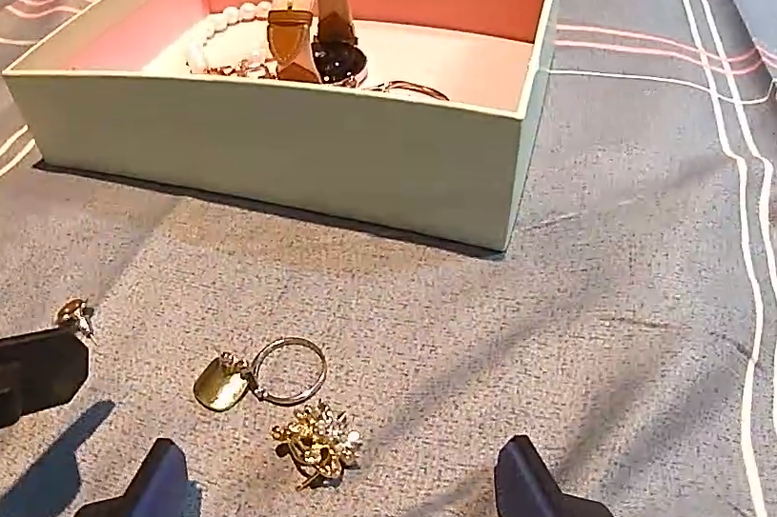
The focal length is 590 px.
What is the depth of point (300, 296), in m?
0.17
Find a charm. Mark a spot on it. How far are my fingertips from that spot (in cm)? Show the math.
Where the fingertips would meet: pixel (342, 456), depth: about 12.9 cm
Charm: pixel (321, 445), depth: about 12.6 cm
Forward = object depth - fingertip depth = 12.6 - 12.9 = -0.3 cm
Right of the fingertips: about -0.5 cm
Down from the fingertips: about -0.3 cm
Straight-line distance = sqrt(forward^2 + right^2 + down^2) = sqrt((-0.3)^2 + (-0.5)^2 + (-0.3)^2) = 0.7 cm
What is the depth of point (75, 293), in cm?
17.3
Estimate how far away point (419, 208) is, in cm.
17.0
